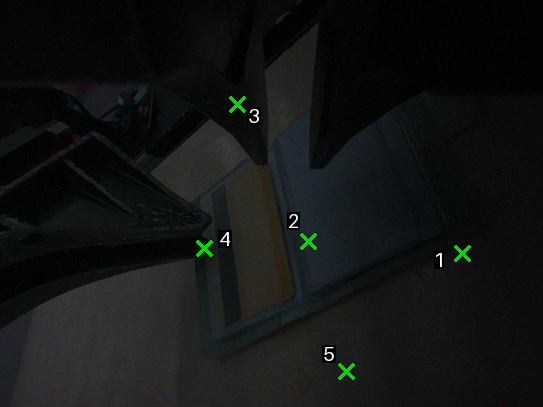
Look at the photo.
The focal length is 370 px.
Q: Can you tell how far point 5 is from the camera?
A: The depth is 147 mm.
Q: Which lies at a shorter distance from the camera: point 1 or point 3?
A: Pretty sure it's point 3.
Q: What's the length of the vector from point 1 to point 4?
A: About 143 mm apart.
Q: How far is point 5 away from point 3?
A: ~117 mm
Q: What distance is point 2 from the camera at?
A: It's about 173 mm away.
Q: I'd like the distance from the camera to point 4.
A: It's roughly 221 mm from the lens.
